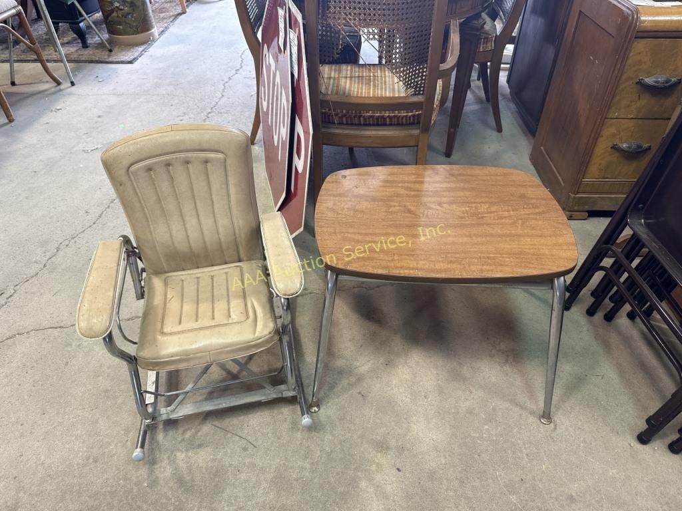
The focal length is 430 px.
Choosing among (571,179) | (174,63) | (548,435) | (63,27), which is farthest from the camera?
(63,27)

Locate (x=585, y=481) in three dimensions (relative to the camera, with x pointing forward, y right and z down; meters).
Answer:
(1.13, 0.65, 0.60)

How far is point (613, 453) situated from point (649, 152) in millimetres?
1209

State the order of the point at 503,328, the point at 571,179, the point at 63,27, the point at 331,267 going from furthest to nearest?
the point at 63,27 → the point at 571,179 → the point at 503,328 → the point at 331,267

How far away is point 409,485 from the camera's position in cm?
113

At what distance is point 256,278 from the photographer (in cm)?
122

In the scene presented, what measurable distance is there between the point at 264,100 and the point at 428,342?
1.23 meters

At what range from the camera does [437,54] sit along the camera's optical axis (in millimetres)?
1442

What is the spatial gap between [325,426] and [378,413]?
16 cm

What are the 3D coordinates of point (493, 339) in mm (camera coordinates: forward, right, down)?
(1482, 532, 291)

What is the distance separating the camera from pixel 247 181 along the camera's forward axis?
1.15 m

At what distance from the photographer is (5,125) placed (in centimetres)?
264

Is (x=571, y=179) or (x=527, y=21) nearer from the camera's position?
(x=571, y=179)

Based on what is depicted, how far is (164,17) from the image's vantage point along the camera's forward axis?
13.9ft

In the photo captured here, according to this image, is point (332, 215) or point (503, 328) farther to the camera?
point (503, 328)

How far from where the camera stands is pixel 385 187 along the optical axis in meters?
1.26

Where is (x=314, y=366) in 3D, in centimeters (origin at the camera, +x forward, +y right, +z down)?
(140, -9, 37)

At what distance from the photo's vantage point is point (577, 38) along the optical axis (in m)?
1.80

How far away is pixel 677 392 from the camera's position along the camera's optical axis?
1.09 meters

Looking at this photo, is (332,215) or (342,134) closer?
(332,215)

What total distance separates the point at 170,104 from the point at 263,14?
1.24 meters

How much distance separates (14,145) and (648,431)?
323cm

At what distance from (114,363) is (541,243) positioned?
1.35 metres
